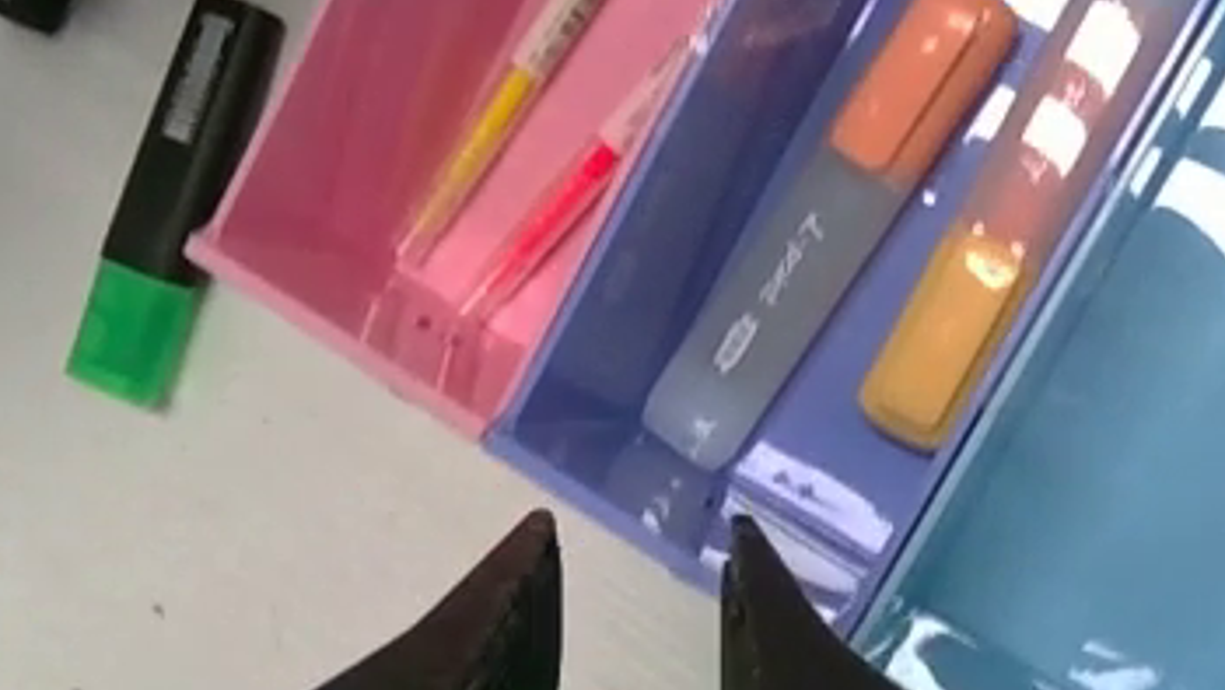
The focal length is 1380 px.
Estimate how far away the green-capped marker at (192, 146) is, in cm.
34.8
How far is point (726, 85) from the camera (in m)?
0.26
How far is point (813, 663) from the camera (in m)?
0.10
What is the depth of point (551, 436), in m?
0.26
